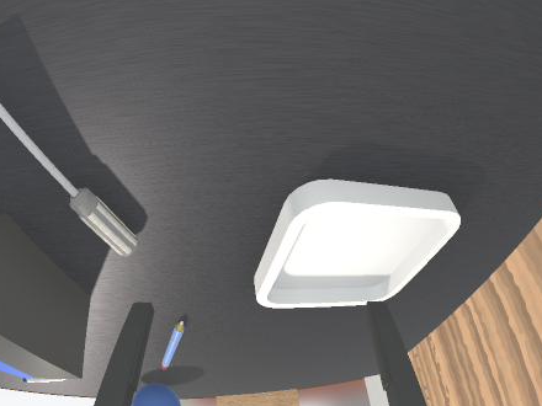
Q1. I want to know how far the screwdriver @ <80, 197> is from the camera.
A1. Approximately 14.3 cm.

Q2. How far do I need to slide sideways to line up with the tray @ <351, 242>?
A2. I'd say 5.5 cm right.

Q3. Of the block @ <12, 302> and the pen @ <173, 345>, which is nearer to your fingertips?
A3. The block is nearer.

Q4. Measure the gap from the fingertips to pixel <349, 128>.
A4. Something like 8.3 cm.

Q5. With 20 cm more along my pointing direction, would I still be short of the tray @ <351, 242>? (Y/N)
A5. N

